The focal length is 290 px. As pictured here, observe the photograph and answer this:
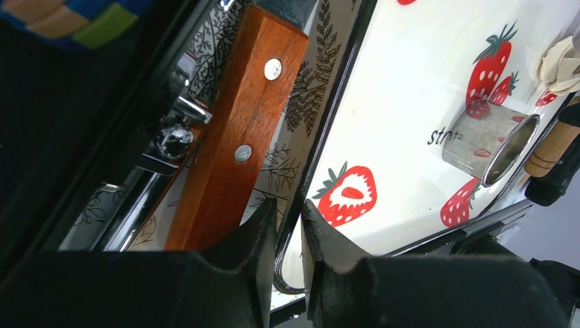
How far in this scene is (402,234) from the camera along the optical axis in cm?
26.8

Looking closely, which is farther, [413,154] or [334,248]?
[413,154]

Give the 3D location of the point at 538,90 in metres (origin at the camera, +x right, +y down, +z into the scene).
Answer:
(0.237, -0.073, 0.279)

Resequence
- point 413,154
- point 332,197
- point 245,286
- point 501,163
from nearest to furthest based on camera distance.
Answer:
point 245,286 < point 332,197 < point 413,154 < point 501,163

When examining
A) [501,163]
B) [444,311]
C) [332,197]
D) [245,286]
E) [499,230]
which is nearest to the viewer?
[444,311]

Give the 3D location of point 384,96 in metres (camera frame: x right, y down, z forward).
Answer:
(0.048, -0.036, 0.152)

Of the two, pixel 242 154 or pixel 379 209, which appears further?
pixel 379 209

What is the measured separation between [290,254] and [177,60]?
0.14 meters

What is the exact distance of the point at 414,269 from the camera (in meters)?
0.03

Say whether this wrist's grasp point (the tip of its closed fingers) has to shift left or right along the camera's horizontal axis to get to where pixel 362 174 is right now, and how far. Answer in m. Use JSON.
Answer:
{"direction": "right", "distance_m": 0.045}

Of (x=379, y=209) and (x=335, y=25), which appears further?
(x=379, y=209)

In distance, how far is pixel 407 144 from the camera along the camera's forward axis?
0.19 m

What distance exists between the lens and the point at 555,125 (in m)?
0.38

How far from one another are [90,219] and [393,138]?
15.6 cm

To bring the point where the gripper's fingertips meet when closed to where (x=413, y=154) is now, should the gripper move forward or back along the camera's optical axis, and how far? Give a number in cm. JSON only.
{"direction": "forward", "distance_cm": 5.3}

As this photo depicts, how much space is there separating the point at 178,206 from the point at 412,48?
0.427ft

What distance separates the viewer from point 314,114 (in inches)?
5.29

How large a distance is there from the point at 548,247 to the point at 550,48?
2.110ft

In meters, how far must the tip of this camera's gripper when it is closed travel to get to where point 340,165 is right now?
0.04

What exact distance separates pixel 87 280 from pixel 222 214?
7.7 centimetres

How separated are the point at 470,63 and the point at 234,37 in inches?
6.30

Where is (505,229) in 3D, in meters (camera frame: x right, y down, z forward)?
(0.466, 0.137, 0.634)

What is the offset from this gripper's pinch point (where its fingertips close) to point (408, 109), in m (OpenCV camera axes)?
(0.070, -0.052, 0.021)

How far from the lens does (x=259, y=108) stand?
98 mm

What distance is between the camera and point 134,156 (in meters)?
0.06

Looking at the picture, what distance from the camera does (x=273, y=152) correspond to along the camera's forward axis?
0.13 metres

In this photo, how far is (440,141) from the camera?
0.706 feet
